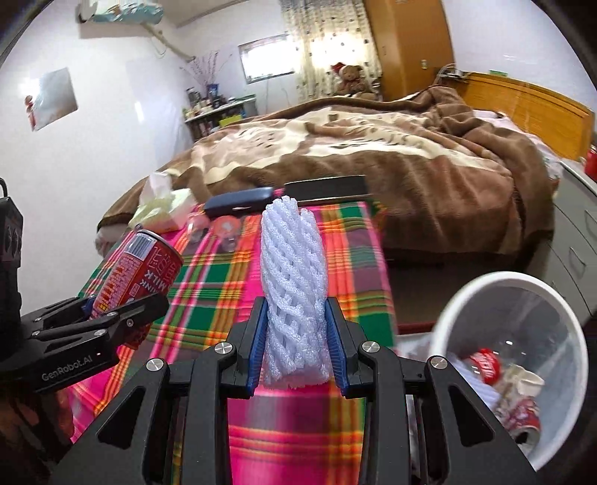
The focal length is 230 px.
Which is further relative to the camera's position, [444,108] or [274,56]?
[274,56]

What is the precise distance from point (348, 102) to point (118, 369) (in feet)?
5.420

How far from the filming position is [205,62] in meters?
1.909

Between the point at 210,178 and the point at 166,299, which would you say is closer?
the point at 166,299

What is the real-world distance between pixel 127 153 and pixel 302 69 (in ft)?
6.332

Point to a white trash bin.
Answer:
(522, 291)

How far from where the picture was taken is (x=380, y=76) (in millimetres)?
1818

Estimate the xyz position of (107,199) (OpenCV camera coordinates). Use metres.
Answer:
(-1.283, -0.335, 1.184)

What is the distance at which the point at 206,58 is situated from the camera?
6.148 ft

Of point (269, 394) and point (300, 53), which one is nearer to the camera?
point (269, 394)

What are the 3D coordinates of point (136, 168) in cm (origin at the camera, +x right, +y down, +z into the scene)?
(-125.2, -63.2, 145.0)

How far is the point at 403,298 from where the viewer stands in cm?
59.4

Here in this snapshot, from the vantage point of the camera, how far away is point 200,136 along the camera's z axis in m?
2.230

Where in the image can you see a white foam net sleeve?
(293, 295)

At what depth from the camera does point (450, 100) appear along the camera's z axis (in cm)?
96.5

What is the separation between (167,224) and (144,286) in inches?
12.27

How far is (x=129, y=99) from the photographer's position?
1.230 metres

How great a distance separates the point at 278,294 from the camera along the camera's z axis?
10.7 centimetres

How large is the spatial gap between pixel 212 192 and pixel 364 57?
7.834ft
